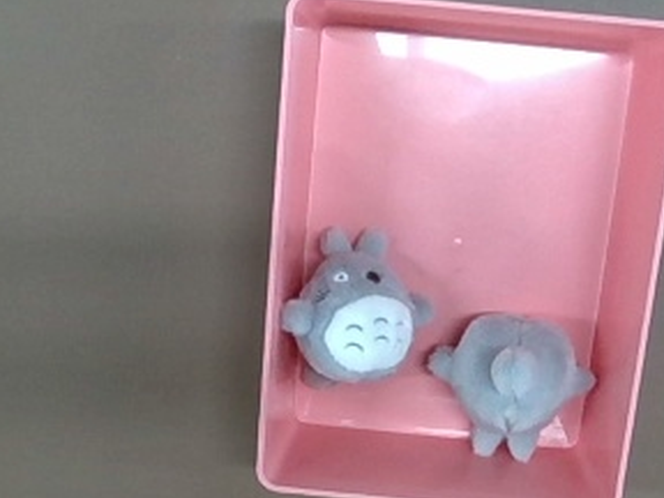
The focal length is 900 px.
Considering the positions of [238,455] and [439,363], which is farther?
[238,455]

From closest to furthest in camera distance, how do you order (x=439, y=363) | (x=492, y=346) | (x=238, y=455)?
(x=492, y=346) < (x=439, y=363) < (x=238, y=455)

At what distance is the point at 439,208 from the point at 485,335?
0.327 ft

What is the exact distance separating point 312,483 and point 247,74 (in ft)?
0.94

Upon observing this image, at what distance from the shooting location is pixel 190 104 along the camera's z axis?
0.65 m

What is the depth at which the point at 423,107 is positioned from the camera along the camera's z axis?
24.98 inches

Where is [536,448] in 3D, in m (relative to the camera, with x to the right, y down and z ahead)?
(0.156, 0.152, 0.668)

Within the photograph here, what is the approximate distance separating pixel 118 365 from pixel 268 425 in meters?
0.16

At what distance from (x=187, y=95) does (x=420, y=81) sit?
6.54 inches

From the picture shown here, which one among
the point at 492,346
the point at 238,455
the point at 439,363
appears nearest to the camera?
the point at 492,346

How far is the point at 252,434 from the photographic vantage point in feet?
2.27

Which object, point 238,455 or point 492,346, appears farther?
point 238,455

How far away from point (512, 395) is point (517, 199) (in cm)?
14.7

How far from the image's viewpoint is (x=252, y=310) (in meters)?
0.67

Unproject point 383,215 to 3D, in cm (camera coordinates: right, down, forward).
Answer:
(3.9, -2.4, 65.2)

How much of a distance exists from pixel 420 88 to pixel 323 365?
20.5 cm

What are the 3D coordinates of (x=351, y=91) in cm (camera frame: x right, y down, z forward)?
(1.5, -11.1, 63.8)

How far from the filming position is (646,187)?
56.8cm

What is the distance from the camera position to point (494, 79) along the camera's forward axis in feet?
2.05

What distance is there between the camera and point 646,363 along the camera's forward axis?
65.2 cm

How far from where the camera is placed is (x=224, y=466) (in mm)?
698

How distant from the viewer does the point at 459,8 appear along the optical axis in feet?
1.75
